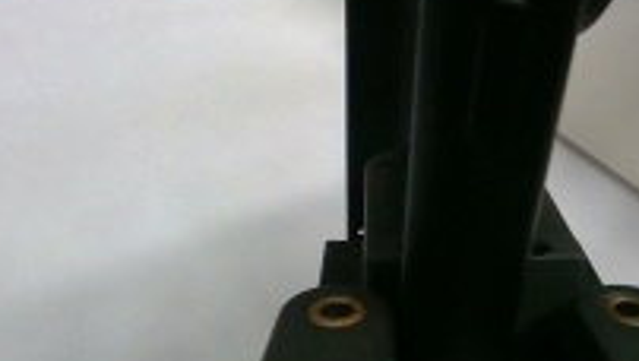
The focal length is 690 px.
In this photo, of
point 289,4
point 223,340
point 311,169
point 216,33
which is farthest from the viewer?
point 289,4

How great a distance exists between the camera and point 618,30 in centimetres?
31.8

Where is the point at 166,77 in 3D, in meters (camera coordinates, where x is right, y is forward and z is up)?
(-0.073, 0.340, 0.050)

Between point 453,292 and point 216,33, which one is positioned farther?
point 216,33

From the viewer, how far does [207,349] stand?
22.9 centimetres

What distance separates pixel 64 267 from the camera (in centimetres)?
24.4

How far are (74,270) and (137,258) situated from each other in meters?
0.021

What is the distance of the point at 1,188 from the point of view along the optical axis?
266 millimetres

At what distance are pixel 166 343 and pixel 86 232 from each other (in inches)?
2.22

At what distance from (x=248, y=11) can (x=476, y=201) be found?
1.184 ft

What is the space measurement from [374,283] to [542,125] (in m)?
0.032

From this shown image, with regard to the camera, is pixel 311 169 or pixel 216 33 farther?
pixel 216 33

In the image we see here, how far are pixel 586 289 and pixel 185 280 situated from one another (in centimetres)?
19.1

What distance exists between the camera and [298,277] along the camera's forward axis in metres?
0.260

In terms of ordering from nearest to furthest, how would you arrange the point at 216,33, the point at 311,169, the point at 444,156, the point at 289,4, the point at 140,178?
the point at 444,156, the point at 140,178, the point at 311,169, the point at 216,33, the point at 289,4

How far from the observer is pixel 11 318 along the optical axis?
22.5cm

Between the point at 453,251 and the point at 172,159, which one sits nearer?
the point at 453,251

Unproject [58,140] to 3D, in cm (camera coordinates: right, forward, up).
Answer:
(-10.6, 29.1, 1.6)

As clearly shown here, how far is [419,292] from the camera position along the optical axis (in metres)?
0.071

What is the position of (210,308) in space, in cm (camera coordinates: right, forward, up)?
(-3.7, 24.2, -4.4)

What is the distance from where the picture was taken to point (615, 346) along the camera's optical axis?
0.066 metres

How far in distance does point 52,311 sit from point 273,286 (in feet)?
0.243

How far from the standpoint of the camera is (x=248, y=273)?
0.843ft
